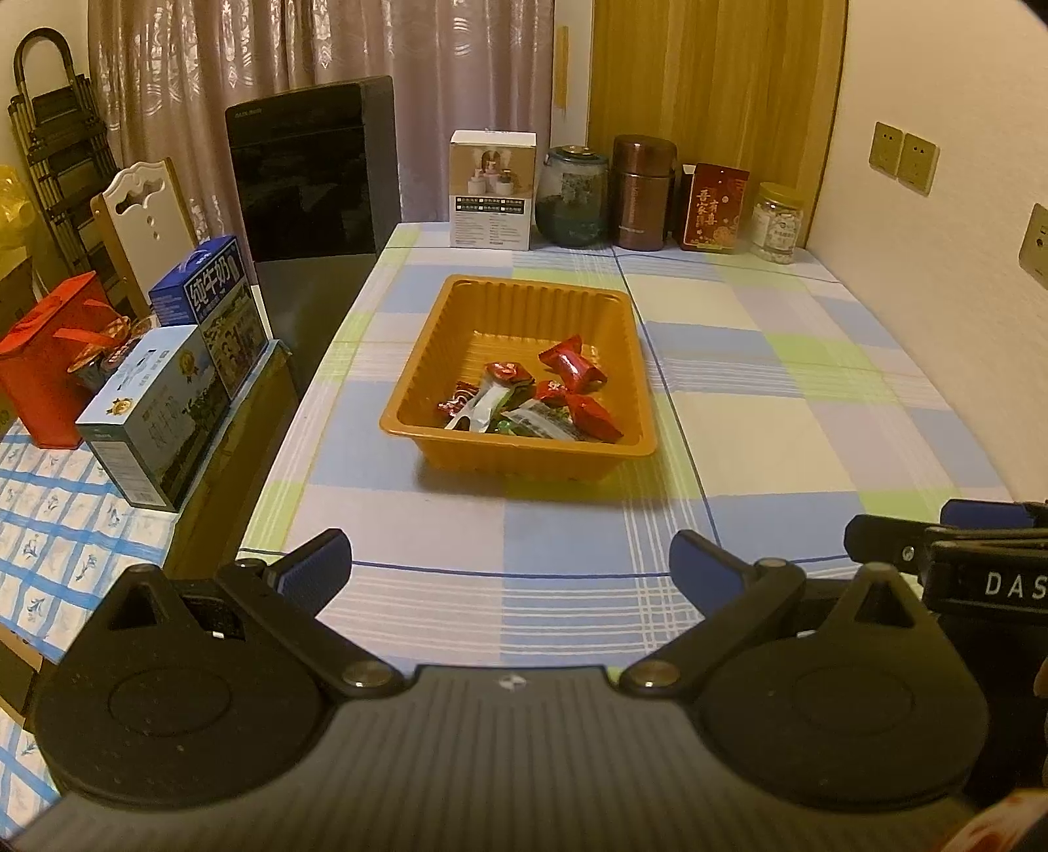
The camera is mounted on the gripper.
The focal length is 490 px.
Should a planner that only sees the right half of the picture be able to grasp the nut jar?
yes
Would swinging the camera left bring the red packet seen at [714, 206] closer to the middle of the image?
no
